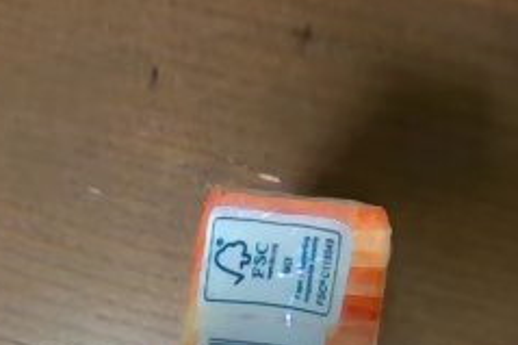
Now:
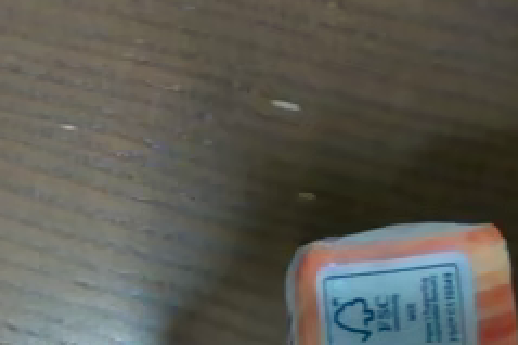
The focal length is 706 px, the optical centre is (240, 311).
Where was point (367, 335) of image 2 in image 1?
moved
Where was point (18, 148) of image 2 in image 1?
[52, 206]
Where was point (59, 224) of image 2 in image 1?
[85, 268]
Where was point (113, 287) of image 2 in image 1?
[129, 319]
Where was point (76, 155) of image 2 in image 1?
[100, 212]
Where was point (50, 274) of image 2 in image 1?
[77, 308]
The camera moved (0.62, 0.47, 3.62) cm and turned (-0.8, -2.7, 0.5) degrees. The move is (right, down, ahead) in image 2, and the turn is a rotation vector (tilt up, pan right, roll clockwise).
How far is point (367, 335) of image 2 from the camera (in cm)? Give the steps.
In image 1: it moved, so can't triangulate
Depth by eye ≈ 8.5 cm
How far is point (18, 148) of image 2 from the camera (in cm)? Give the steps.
In image 1: (52, 206)
Lens distortion: small
With the camera's turn undone = (52, 206) rotated by (0.8, 2.7, -0.5) degrees = (86, 199)
Parallax in x = 86 − 18 = 68 px
Pixels from centre = 86 − 240 = -154 px
Depth = (focal length × move right − pixels from centre × move ahead) / parallax = (706 × 0.62 − (-154) × 3.62) / 68 = (437.72 − (-557.48)) / 68 = 995.2 / 68 = 14.6 cm
